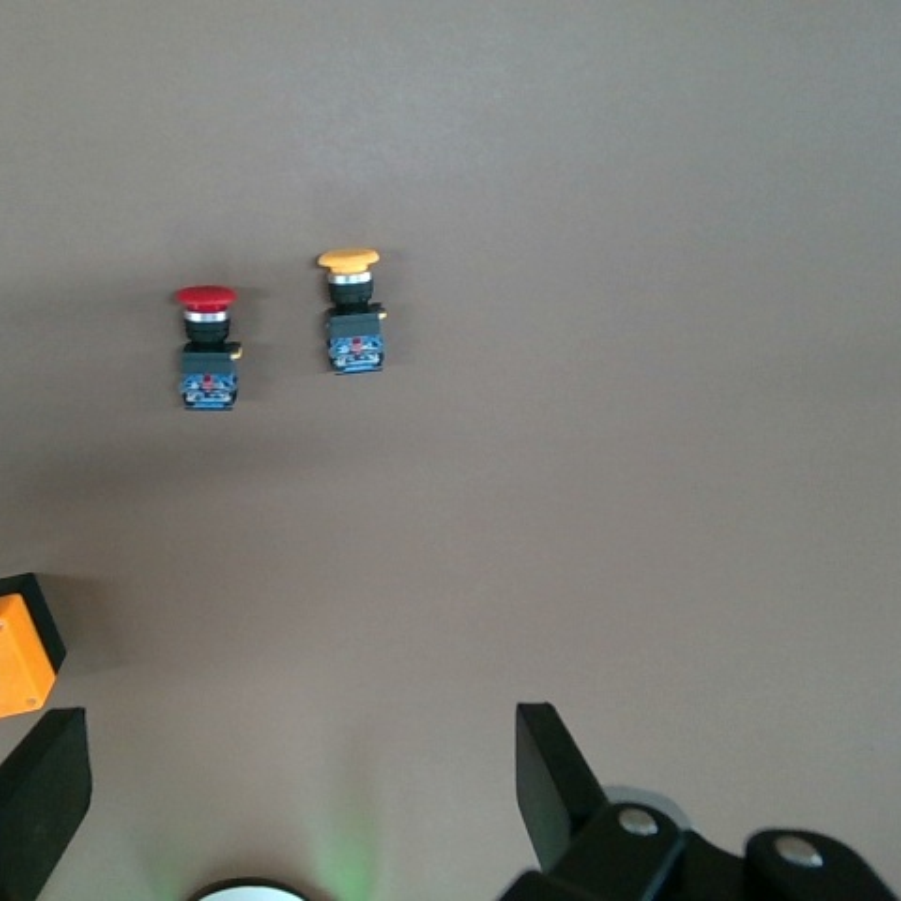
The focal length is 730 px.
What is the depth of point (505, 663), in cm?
60.5
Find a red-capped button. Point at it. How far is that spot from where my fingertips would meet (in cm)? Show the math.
Where the fingertips would meet: at (302, 717), depth ≈ 16.4 cm
Red-capped button: at (201, 299), depth ≈ 45.7 cm
Ahead = object depth − fingertip depth = 45.7 − 16.4 = 29.3 cm
Right of the fingertips ≈ -8.2 cm
Down from the fingertips ≈ -15.7 cm
Total distance = √(ahead² + right² + down²) = √(29.3² + (-8.2)² + (-15.7)²) = 34.2 cm
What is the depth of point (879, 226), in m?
0.503
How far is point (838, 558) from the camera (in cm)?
59.5
